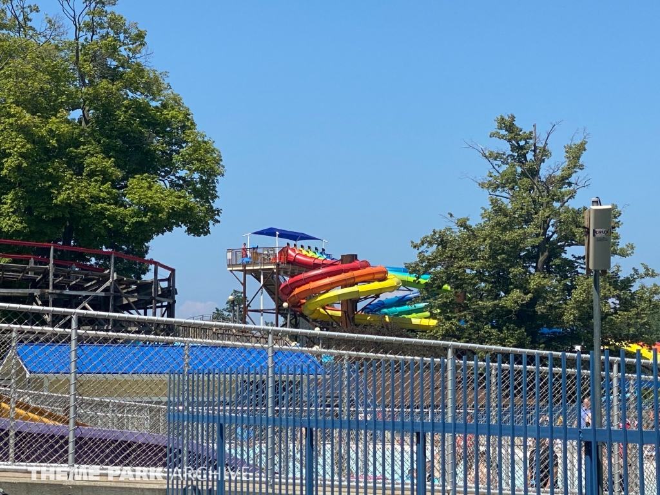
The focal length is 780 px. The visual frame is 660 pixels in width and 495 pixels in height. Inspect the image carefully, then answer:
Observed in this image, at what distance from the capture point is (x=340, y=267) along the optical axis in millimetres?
38812

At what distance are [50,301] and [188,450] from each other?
18.5 meters

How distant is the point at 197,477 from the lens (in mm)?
6988

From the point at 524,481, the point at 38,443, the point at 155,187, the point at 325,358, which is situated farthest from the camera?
the point at 155,187

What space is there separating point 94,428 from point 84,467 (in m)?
0.43

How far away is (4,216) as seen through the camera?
28797mm

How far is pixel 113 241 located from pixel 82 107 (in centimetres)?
577

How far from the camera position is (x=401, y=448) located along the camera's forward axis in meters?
5.47

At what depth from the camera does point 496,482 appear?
210 inches

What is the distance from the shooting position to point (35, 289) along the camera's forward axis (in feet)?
81.1

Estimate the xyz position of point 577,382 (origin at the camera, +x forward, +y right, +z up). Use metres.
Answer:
(4.61, 1.45, -0.79)

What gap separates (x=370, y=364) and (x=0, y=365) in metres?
4.77

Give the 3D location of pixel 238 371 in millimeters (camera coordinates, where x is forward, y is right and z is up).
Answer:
(6570, -764, -1039)

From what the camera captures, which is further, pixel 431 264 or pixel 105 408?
pixel 431 264

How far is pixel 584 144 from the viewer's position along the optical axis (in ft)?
114

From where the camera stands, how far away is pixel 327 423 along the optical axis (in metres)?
5.84

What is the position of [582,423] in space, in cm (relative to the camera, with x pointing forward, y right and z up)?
(511, 164, -115)

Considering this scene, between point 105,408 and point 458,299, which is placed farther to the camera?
point 458,299

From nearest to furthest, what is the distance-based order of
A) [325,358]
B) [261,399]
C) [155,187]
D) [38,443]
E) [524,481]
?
[524,481] < [261,399] < [38,443] < [325,358] < [155,187]

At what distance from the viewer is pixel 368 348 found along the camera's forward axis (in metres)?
25.4

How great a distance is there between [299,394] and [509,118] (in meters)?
31.5

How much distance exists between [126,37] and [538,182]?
1903 cm

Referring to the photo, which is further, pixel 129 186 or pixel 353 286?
pixel 353 286
